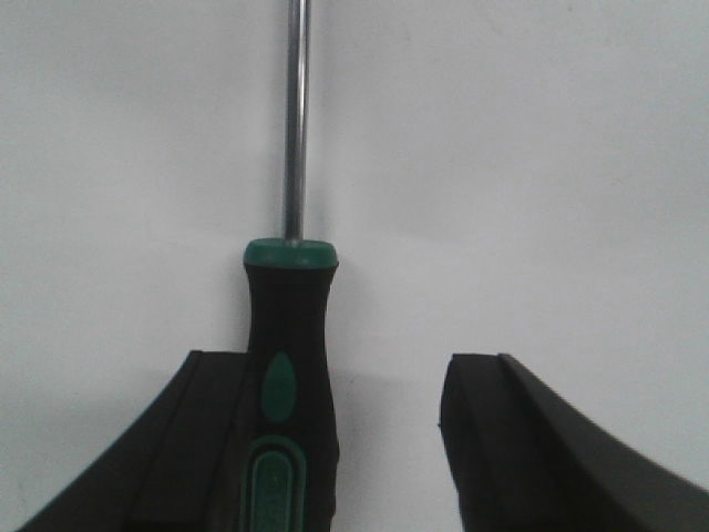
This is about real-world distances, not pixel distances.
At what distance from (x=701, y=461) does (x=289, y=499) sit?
0.134 m

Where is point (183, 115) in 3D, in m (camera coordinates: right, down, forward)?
(-0.048, -0.038, 0.156)

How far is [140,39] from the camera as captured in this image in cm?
15.4

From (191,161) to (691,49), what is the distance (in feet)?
0.497

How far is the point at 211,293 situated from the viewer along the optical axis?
16.0cm

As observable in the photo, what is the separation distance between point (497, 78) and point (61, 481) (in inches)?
6.82

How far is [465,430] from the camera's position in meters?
0.095

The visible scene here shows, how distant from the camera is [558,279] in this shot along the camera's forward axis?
0.168 metres

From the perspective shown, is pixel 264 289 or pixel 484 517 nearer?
pixel 484 517

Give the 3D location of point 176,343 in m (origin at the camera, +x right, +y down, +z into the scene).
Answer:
(-0.051, 0.028, 0.160)

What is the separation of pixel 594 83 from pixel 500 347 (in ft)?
0.274

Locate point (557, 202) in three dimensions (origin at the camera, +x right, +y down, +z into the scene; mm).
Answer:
(61, -14, 166)

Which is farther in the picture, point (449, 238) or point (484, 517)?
point (449, 238)

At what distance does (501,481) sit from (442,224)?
9.5 cm

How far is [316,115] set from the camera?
0.522 ft

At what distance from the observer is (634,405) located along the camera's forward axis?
0.172m

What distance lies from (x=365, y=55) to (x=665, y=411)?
0.470ft

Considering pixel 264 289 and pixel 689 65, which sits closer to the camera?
pixel 264 289

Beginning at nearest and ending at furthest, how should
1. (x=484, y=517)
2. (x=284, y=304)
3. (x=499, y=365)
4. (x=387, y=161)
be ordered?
(x=484, y=517) < (x=499, y=365) < (x=284, y=304) < (x=387, y=161)

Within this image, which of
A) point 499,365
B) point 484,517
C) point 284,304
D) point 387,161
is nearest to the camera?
point 484,517

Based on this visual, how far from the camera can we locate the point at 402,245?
164 millimetres

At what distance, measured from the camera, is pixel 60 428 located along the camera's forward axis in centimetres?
16.0

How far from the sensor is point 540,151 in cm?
16.4
